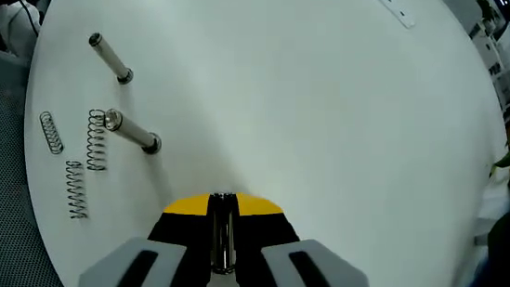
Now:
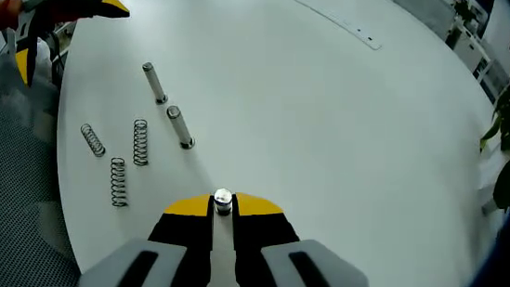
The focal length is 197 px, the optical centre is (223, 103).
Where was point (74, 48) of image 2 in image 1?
[51, 12]
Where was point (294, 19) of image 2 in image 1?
out of view
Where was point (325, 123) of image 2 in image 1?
[347, 126]
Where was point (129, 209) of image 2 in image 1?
[90, 221]
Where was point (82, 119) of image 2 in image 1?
[46, 102]
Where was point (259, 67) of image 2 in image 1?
[263, 32]
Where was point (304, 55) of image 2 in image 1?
[325, 21]
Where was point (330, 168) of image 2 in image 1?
[343, 195]
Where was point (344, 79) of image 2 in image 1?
[374, 62]
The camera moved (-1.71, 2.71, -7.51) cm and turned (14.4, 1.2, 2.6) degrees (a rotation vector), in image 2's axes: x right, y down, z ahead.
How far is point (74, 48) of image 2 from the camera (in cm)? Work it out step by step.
Match in image 1: (51, 12)
Lens distortion: too large to triangulate
Estimated depth ~ 36.8 cm
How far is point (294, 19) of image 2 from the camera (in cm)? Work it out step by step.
Match in image 1: out of view, so can't triangulate
Estimated depth ~ 36.6 cm
